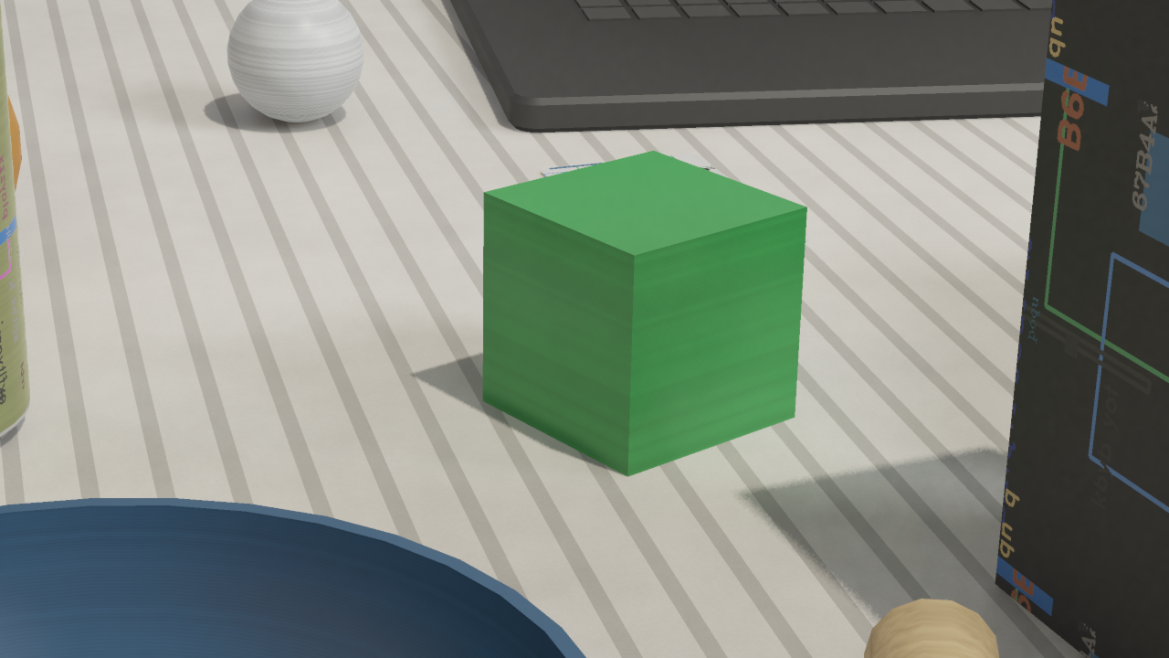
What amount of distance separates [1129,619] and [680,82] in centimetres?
37.8

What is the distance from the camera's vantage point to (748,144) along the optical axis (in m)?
0.76

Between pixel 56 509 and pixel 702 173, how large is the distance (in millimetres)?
211

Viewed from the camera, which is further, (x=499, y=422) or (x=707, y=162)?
(x=707, y=162)

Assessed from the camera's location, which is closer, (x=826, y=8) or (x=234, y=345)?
(x=234, y=345)

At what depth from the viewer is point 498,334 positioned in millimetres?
553

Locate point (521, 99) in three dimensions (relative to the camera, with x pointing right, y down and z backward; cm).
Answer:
(-2.1, -7.6, -76.5)

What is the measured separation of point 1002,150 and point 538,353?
10.69 inches

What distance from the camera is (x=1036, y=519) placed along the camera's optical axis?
18.27 inches

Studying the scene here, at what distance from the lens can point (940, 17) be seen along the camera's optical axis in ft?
2.86

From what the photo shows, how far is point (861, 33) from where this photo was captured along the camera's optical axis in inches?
33.44

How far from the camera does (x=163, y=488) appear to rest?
517 millimetres

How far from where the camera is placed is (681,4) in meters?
0.88

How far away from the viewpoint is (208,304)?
0.62 metres

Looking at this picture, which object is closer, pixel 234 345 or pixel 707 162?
pixel 234 345

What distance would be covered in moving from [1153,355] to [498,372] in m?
0.18

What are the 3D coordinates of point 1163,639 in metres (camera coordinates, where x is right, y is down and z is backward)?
(0.107, 0.058, -0.430)
